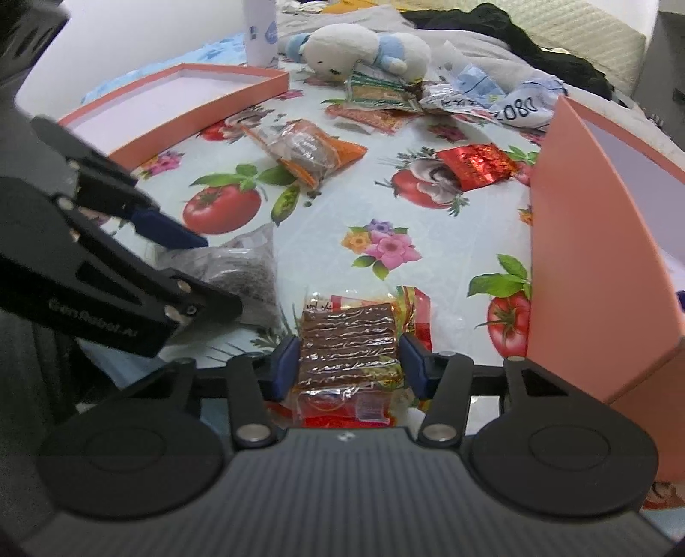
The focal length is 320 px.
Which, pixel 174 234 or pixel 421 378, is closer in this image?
pixel 421 378

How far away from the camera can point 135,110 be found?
0.41 m

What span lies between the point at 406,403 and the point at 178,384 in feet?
0.33

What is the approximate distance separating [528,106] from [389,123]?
257 millimetres

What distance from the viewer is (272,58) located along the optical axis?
0.46 m

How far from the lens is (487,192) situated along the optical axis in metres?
0.30

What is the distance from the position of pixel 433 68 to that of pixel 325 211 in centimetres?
41.6

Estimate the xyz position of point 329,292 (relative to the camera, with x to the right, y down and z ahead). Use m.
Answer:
(-0.011, 0.017, 0.201)

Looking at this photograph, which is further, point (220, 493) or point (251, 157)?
point (251, 157)

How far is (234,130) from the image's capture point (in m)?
0.35

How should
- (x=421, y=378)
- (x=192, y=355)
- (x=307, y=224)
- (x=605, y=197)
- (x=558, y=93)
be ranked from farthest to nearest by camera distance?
(x=558, y=93), (x=307, y=224), (x=192, y=355), (x=605, y=197), (x=421, y=378)

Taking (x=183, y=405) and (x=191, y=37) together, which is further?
(x=191, y=37)

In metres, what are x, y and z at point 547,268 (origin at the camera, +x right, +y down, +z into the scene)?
(0.141, 0.002, 0.192)

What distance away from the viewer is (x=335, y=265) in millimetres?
217

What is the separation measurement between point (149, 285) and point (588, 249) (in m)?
0.21

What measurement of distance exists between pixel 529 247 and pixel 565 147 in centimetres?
9.7

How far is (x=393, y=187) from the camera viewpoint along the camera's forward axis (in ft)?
0.95

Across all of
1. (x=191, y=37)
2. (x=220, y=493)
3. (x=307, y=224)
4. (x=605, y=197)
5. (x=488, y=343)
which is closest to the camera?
(x=220, y=493)

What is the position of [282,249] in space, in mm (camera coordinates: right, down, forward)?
(-46, -12, 223)

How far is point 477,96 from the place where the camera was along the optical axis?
1.595ft

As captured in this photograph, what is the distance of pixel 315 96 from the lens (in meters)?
0.44

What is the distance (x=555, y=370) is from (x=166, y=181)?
0.35 metres

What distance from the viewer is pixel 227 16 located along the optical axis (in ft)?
4.14
